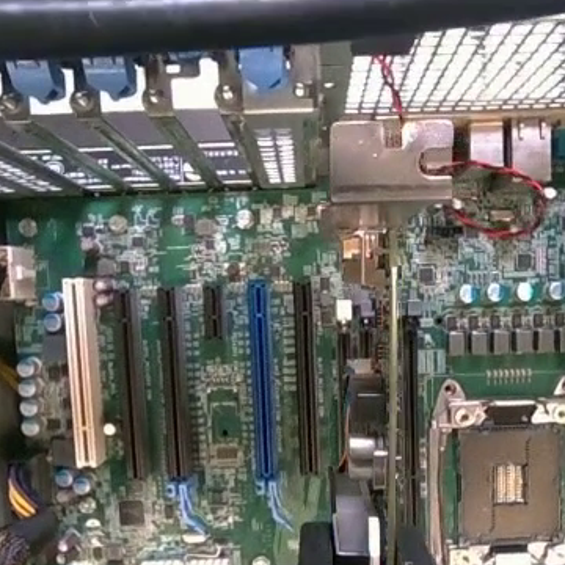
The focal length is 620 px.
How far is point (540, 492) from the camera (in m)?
0.296
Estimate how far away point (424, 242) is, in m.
0.286
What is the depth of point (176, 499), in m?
0.296
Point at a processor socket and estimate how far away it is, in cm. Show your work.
Pixel: (509, 476)
Edges: (506, 399), (510, 550)
Size in pixels = sqrt((510 - 506)^2 + (550 - 399)^2) = 151 px
True size: about 7.4 cm
Distance = focal length * true size / size in pixels = 620 * 7.4 / 151 = 30.4 cm
